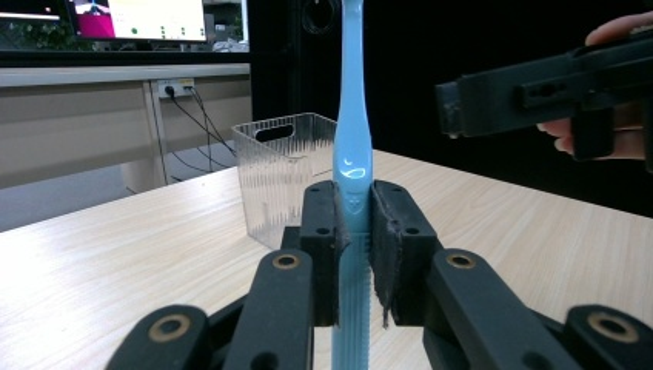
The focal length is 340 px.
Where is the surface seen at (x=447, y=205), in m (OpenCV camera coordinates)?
(0.157, 0.027, 0.435)

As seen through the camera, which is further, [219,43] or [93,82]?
[219,43]

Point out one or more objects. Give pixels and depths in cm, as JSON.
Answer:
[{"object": "toothbrush", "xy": [353, 124], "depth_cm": 9.1}, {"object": "cup", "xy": [277, 173], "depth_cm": 28.3}]

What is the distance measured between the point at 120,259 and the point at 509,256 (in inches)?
14.87

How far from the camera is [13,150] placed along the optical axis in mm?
1210

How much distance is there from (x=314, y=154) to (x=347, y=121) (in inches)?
11.62

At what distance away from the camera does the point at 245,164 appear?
313mm

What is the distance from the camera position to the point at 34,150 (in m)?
1.25

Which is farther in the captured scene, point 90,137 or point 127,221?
point 90,137

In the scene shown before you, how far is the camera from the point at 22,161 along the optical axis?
1239 mm

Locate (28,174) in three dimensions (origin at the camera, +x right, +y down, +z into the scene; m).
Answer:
(-1.137, -0.039, 1.264)

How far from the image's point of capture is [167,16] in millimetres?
1715

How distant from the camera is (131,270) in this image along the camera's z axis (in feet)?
0.98

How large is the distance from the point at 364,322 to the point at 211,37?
7.221ft

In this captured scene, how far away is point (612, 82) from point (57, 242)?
0.44 metres

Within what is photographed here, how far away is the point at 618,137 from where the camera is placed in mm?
167

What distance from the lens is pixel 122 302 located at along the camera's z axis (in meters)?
0.26

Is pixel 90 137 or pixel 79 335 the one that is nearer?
pixel 79 335
